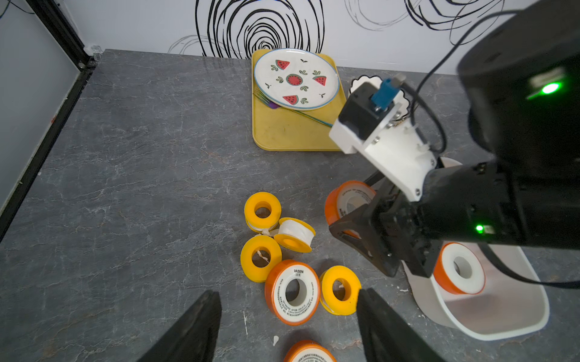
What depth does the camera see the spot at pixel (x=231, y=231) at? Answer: 0.321 metres
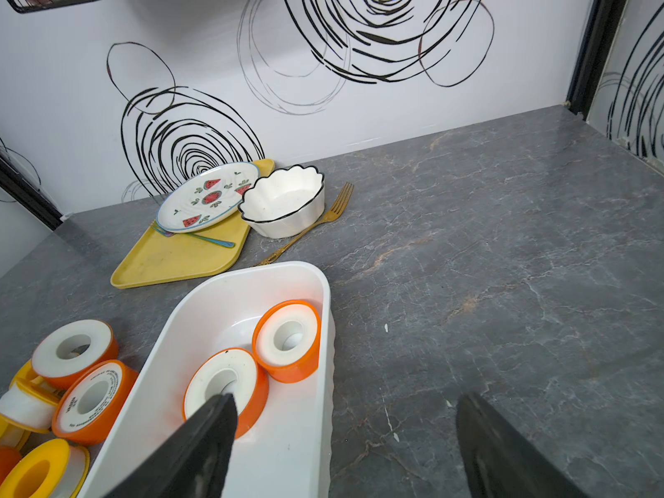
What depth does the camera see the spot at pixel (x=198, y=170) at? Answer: 0.657 metres
